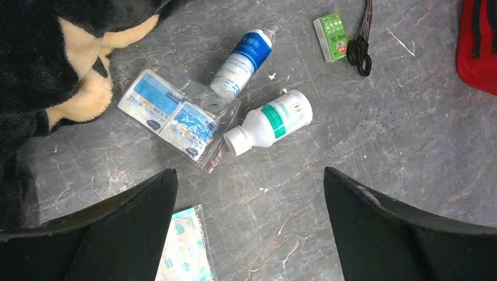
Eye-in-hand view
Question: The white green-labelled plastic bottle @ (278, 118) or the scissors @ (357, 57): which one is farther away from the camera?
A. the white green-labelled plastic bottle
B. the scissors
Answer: B

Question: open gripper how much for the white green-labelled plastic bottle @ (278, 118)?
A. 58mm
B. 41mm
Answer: B

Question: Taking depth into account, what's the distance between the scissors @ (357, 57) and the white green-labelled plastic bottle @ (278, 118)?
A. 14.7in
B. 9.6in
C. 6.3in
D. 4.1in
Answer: C

